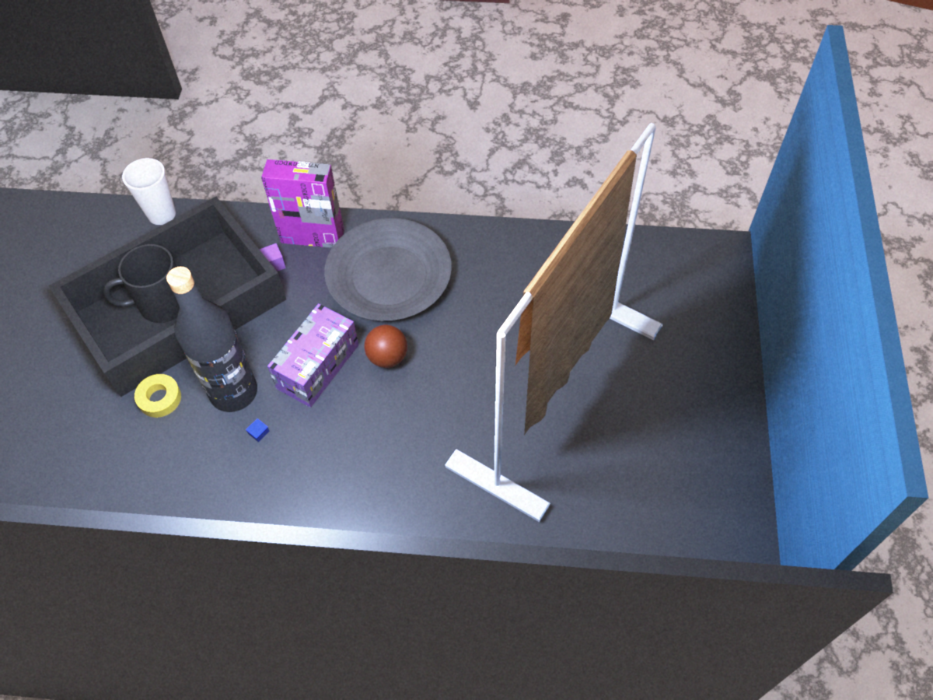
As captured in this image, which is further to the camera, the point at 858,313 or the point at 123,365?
the point at 123,365

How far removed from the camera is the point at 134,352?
1.393m

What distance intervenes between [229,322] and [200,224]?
340mm

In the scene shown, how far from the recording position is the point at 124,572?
3.732 ft

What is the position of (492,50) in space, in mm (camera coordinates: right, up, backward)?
(86, 993, -3073)

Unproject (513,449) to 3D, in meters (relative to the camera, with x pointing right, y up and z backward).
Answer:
(0.070, -0.148, -1.382)

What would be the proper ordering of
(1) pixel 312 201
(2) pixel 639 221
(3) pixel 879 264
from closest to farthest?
1. (3) pixel 879 264
2. (1) pixel 312 201
3. (2) pixel 639 221

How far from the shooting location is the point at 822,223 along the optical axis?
3.941 ft

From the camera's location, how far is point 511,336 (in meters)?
1.486

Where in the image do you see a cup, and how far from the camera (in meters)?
(150, 190), 1.531 meters

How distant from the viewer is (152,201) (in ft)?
5.107

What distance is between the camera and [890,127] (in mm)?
2862

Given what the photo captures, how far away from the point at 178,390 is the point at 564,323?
0.624 metres

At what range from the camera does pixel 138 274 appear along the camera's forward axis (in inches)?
59.08

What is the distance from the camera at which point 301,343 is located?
4.598ft

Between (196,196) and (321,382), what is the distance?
5.095 feet

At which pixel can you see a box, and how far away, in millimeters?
(303, 202), 1490 millimeters

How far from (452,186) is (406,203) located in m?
0.149

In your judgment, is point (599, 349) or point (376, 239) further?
point (376, 239)
